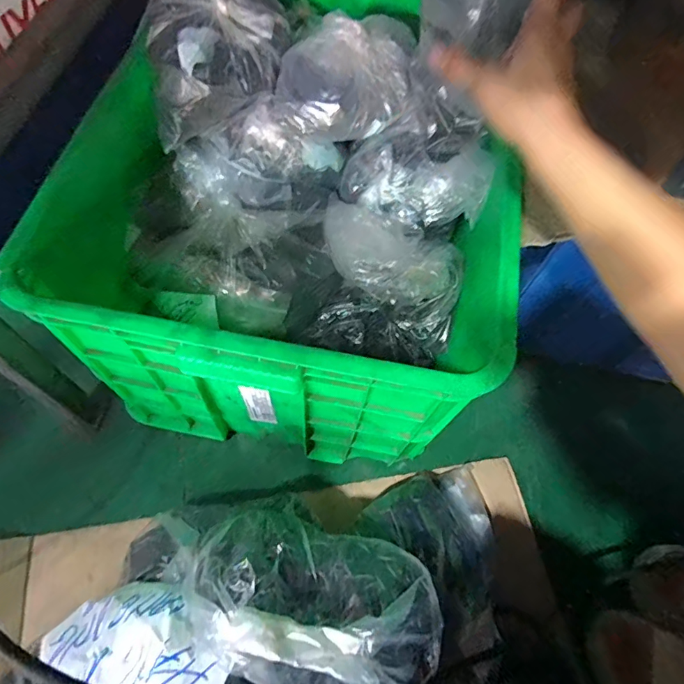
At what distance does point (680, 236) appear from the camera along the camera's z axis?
0.269m

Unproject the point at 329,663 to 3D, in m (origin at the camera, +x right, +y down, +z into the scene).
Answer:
(-0.009, 0.229, 0.335)

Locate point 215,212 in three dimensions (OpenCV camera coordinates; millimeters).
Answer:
(-145, -148, 515)

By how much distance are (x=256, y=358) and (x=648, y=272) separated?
0.266 meters

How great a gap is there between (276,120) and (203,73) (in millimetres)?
88

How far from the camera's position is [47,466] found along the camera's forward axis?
566 mm

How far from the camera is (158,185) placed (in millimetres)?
525

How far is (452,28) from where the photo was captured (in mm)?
418

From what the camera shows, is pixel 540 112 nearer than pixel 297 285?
Yes

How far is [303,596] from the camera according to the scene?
38.4cm

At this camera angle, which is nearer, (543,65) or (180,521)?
(543,65)

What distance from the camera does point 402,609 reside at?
376 mm

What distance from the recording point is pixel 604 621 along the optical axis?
52.2 centimetres

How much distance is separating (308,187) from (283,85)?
4.55 inches

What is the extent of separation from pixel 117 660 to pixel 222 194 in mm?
455

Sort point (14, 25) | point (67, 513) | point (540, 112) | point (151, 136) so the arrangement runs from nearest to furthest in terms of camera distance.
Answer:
point (540, 112) → point (14, 25) → point (151, 136) → point (67, 513)

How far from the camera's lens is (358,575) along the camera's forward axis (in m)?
0.409

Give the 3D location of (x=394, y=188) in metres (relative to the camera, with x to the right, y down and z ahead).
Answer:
(0.063, -0.186, 0.552)

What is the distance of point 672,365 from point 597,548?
14.50 inches

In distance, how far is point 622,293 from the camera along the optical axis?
30.3 cm

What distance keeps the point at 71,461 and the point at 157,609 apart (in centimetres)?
27.1

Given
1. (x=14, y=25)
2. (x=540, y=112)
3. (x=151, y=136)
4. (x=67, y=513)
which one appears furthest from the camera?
(x=67, y=513)

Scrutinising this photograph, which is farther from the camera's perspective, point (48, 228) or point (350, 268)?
point (350, 268)
